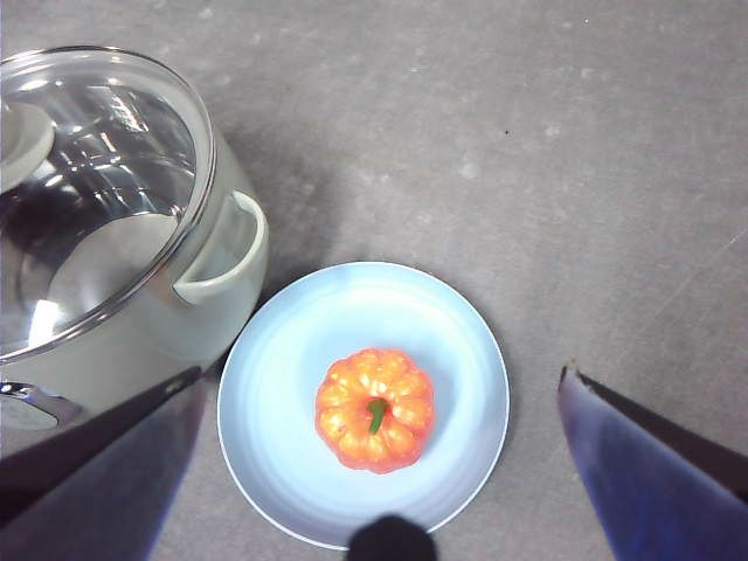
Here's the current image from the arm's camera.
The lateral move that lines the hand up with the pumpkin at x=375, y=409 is 4 millimeters left.
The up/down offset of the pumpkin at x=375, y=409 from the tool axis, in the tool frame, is 119 millimeters down.
